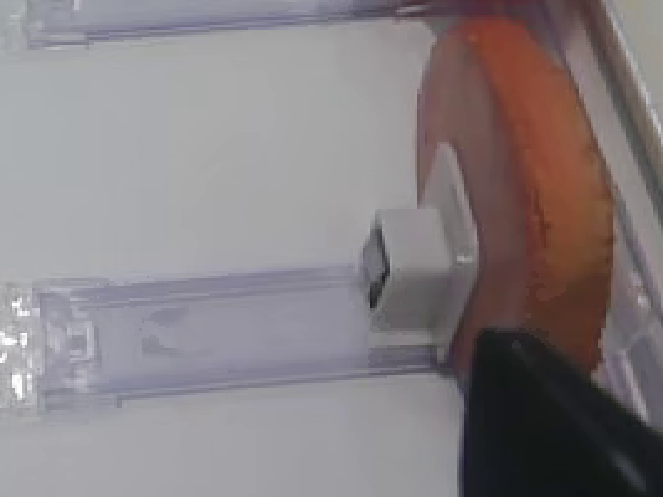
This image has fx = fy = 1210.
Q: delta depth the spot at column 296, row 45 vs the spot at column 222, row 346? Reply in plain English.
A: 5.6 cm.
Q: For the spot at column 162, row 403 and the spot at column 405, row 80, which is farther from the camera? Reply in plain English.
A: The spot at column 405, row 80, I'd say.
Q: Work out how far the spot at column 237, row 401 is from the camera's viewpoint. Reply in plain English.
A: About 33.7 cm.
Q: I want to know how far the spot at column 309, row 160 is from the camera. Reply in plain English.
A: Depth: 37.7 cm.
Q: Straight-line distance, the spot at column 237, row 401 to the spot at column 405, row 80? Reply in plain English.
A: 12.3 cm or so.
